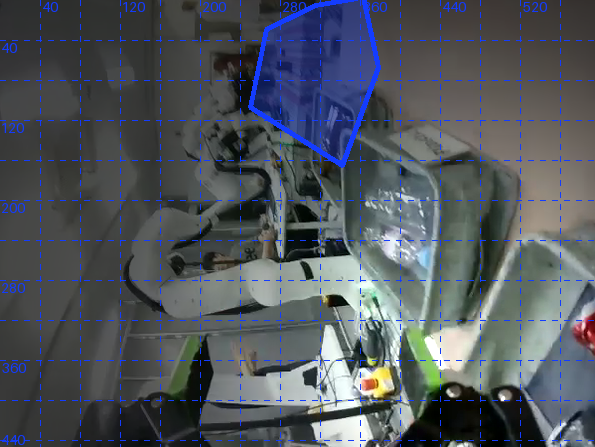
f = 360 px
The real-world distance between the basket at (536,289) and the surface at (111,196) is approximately 3.9 meters.
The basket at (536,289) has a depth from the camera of 0.3 meters.
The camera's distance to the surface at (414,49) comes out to 0.5 meters.
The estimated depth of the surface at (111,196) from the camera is 3.5 meters.
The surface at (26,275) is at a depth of 1.9 meters.
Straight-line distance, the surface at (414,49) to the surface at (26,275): 2.5 meters.
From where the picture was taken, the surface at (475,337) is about 0.3 meters away.
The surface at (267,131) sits 2.5 meters from the camera.
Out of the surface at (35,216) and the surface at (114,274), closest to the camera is the surface at (35,216).
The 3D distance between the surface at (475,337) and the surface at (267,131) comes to 2.3 meters.
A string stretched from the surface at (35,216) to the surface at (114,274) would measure 1.5 meters.
